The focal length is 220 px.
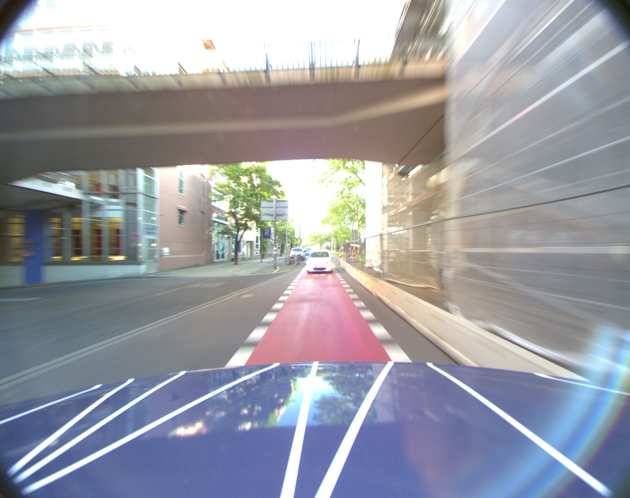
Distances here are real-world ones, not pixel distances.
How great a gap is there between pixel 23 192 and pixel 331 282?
52.0 feet

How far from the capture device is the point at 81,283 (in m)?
13.3

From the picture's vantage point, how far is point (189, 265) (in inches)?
731

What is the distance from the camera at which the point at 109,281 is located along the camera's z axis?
13.1m

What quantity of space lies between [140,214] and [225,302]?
1082cm

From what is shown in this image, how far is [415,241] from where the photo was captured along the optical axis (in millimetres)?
11373

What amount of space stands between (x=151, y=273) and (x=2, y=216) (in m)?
10.7

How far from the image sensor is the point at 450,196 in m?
4.57

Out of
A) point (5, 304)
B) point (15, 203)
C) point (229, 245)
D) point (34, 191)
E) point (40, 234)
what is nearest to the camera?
point (5, 304)

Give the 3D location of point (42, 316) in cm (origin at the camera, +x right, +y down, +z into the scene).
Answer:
(-736, 174, 595)

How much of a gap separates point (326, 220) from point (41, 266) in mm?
53193

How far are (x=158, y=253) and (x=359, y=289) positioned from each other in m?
14.1

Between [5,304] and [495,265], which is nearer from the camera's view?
[495,265]

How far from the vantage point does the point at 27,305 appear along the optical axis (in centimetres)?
724

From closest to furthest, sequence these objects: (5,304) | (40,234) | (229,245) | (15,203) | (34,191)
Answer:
(5,304)
(34,191)
(15,203)
(40,234)
(229,245)

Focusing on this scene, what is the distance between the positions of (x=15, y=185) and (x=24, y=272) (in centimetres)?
782

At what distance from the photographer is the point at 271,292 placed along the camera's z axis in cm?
891

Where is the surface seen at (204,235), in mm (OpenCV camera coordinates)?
(-10732, -1505, 21144)

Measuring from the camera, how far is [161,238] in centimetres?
1541

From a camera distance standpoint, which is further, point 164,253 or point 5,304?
point 164,253

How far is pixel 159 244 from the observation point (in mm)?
15237

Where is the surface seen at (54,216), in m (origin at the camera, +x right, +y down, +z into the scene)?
(-17.62, -2.34, 14.89)
